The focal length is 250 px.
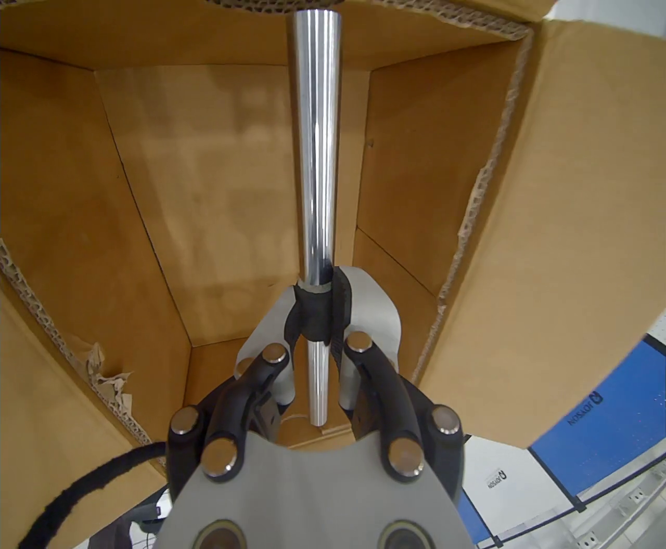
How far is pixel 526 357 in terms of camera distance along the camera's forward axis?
17.5 cm

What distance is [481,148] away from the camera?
0.126 m

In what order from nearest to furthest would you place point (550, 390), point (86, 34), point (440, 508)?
point (440, 508) → point (86, 34) → point (550, 390)

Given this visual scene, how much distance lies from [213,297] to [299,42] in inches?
10.90

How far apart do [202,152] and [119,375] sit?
0.184 meters

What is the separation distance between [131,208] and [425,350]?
27.9 cm

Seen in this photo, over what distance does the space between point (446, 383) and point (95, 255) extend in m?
0.281

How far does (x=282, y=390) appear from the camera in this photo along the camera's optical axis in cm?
8.7

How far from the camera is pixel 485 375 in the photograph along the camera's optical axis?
7.75 inches

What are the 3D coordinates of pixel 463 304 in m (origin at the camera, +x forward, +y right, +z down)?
(0.171, 0.098, 0.018)

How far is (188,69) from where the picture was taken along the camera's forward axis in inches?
7.11

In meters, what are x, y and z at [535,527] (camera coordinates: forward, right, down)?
(1.993, 1.917, 2.182)

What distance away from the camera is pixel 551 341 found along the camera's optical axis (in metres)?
0.162

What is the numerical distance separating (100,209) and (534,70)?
26.1 cm

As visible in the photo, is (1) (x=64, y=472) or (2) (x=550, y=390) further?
(2) (x=550, y=390)

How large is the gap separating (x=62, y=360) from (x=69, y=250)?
2.29 inches

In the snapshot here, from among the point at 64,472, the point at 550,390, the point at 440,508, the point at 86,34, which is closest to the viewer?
the point at 440,508

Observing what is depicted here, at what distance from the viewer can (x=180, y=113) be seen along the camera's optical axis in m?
0.196

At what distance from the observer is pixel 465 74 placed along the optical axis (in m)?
0.125

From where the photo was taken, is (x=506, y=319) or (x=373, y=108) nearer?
(x=506, y=319)

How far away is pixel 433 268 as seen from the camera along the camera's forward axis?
0.179m

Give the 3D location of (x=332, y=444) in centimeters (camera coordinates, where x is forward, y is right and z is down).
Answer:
(24.8, 1.1, 16.3)

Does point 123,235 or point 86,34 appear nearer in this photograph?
point 86,34
